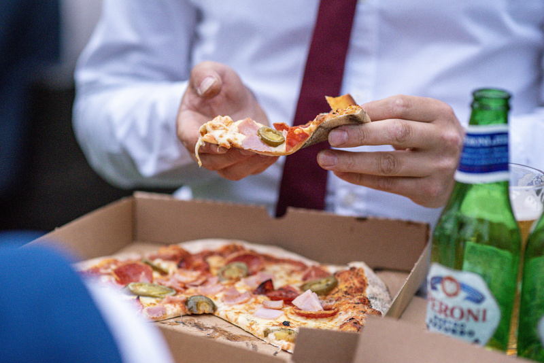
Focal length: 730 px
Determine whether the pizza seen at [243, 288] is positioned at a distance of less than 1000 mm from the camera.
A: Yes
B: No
A
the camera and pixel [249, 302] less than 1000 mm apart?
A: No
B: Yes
B
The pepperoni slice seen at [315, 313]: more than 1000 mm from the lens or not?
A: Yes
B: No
B
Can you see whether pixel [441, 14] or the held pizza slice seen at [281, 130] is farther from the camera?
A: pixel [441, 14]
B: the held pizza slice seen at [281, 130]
A
